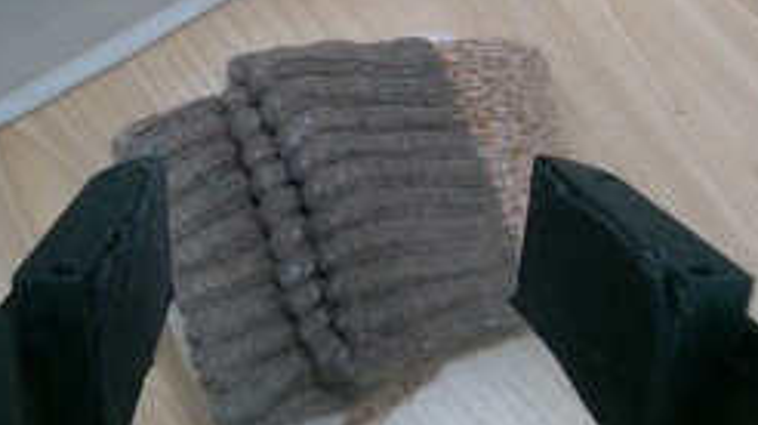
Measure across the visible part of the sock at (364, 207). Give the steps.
Physical size: about 8.5 cm
Opposite edges: (298, 48), (432, 369)
Size in the image = sqrt((432 - 298)^2 + (369 - 48)^2) = 348 px
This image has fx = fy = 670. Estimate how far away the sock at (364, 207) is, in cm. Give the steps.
Depth = focal length * physical size / size in the image = 670 * 8.5 / 348 = 16.4 cm
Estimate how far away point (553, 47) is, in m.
0.27
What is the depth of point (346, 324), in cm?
14.6
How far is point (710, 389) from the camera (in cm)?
7.1
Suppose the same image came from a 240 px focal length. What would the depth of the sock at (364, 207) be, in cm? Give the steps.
Depth = focal length * physical size / size in the image = 240 * 8.5 / 348 = 5.9 cm
